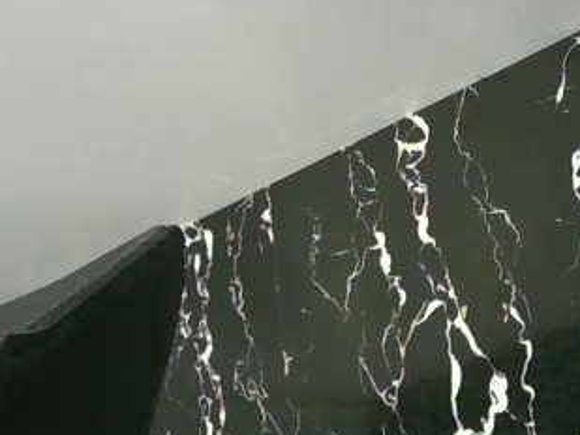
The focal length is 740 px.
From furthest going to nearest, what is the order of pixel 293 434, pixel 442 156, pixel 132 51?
pixel 293 434
pixel 442 156
pixel 132 51

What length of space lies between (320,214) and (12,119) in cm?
20.1

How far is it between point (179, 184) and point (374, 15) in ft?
0.730

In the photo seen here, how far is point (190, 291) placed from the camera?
0.593 m

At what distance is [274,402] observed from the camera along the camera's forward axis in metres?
0.509

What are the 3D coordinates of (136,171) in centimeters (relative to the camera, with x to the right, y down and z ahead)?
(-10.3, -3.2, 51.6)

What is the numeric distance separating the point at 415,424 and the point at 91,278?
343 millimetres

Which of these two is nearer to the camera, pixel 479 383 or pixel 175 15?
pixel 175 15

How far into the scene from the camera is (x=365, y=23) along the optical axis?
15.07 inches

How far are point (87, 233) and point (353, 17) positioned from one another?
0.319m

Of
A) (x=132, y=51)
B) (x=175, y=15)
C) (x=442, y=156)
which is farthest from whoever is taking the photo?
(x=442, y=156)

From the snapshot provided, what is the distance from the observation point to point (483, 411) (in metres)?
0.400

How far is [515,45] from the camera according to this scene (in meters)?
0.413

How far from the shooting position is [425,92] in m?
0.454

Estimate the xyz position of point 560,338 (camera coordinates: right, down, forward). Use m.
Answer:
(0.142, 0.064, 0.377)

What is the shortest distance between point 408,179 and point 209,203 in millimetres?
179

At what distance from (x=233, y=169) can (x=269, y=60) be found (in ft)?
0.446

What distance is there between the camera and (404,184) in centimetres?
46.9

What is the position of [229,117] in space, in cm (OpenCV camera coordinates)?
(-3.6, -6.2, 46.0)

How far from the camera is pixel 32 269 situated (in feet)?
2.189

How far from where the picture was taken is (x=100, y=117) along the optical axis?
0.444 meters

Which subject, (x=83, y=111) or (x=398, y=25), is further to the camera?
(x=83, y=111)

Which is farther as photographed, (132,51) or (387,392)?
(387,392)
